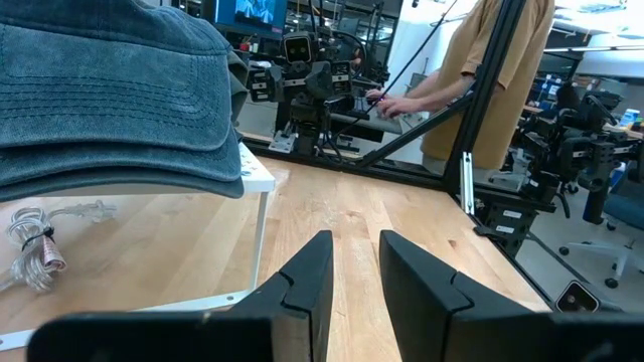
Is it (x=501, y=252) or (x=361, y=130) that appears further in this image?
(x=361, y=130)

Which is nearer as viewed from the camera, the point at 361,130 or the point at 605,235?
the point at 361,130

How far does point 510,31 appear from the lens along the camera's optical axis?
2.227 ft

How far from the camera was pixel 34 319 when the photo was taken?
10.47 inches

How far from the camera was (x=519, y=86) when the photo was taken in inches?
32.92

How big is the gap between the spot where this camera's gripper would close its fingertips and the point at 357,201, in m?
0.535

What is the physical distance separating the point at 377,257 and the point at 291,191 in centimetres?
22.7

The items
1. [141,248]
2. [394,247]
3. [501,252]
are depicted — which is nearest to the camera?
[394,247]

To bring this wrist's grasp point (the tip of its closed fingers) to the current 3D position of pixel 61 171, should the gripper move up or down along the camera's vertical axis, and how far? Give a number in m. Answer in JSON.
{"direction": "up", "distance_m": 0.025}

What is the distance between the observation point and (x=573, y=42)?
4610 millimetres

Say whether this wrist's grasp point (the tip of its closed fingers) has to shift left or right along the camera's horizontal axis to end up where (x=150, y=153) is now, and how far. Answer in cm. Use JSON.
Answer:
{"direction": "left", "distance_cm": 10.2}

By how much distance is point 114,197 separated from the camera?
17.97 inches

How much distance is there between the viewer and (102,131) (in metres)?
0.163

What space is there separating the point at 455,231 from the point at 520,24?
0.511m

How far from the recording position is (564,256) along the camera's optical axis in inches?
114.69

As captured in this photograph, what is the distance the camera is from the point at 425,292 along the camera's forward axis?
0.068m

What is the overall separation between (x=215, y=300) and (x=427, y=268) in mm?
298

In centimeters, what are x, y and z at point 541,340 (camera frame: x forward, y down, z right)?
(3.7, 1.8, 2.5)

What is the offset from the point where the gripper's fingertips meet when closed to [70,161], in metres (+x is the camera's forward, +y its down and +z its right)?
(0.047, -0.030, -0.133)

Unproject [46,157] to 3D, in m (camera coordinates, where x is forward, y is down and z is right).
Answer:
(0.157, -0.013, -0.135)

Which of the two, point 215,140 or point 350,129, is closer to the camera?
point 215,140

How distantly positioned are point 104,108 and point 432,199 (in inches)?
26.58

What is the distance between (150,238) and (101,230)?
5.7 centimetres

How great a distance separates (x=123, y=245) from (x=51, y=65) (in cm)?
25.7

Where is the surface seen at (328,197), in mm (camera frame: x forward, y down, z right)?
(628, 26, 7)

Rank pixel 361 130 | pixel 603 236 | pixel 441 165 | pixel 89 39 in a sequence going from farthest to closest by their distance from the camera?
pixel 603 236
pixel 361 130
pixel 441 165
pixel 89 39

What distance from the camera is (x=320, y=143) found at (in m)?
0.802
